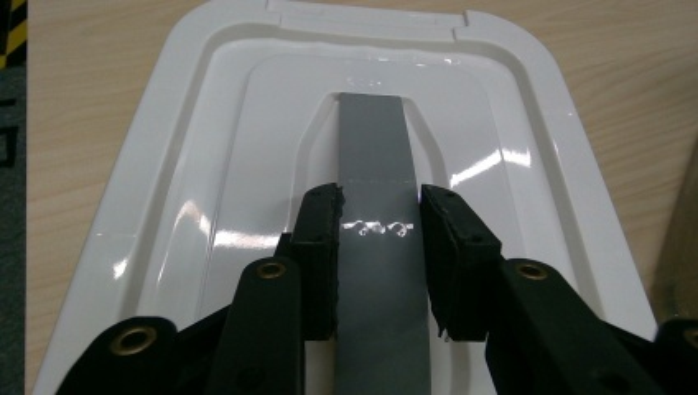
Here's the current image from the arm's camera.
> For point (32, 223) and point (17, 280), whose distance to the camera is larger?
Point (17, 280).
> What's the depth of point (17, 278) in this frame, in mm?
762 mm.
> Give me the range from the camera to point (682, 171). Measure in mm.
245 mm.
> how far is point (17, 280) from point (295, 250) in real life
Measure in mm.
995 mm.
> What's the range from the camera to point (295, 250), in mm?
75 mm.
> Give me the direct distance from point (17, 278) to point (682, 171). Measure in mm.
1093 mm.
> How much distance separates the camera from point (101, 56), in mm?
233 mm.
